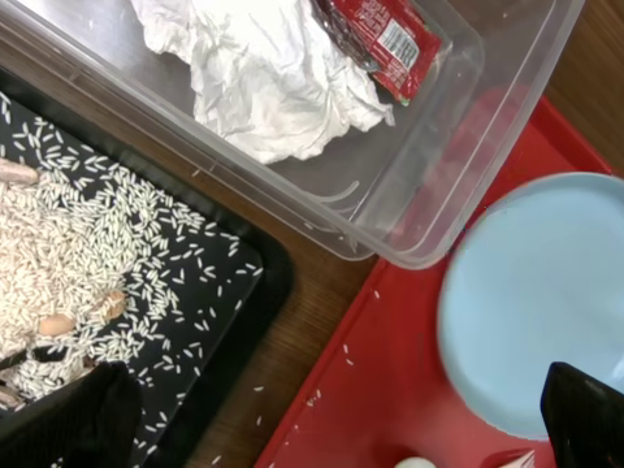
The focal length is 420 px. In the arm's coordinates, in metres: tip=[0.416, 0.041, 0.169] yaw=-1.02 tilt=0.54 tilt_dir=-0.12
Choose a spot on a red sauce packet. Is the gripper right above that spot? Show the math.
Red sauce packet: at (378, 31)
Spot straight below the gripper: (239, 277)
Error right in the picture ≈ 0.082 m
Error up in the picture ≈ 0.154 m
Picture right, in the arm's axes = (cos(yaw), sin(yaw)) = (cos(-1.02), sin(-1.02)) = (0.523, -0.852)
Picture up, in the arm's axes = (-sin(yaw), cos(yaw)) = (0.852, 0.523)
Move = error right × picture right + error up × picture up = 0.082 × (0.523, -0.852) + 0.154 × (0.852, 0.523) = (0.174, 0.011) m
Goal = tip + move = (0.416, 0.041) + (0.174, 0.011) = (0.590, 0.052) m
Distance to move = √(0.174² + 0.011²) = 0.174 m
Lined up (within 0.02 m)? 0.174 ≥ 0.02, so no
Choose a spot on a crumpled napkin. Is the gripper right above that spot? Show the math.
Crumpled napkin: at (261, 78)
Spot straight below the gripper: (239, 277)
Error right in the picture ≈ 0.010 m
Error up in the picture ≈ 0.117 m
Picture right, in the arm's axes = (cos(yaw), sin(yaw)) = (cos(-1.02), sin(-1.02)) = (0.523, -0.852)
Picture up, in the arm's axes = (-sin(yaw), cos(yaw)) = (0.852, 0.523)
Move = error right × picture right + error up × picture up = 0.010 × (0.523, -0.852) + 0.117 × (0.852, 0.523) = (0.105, 0.053) m
Goal = tip + move = (0.416, 0.041) + (0.105, 0.053) = (0.521, 0.094) m
Distance to move = √(0.105² + 0.053²) = 0.118 m
Lined up (within 0.02 m)? 0.118 ≥ 0.02, so no
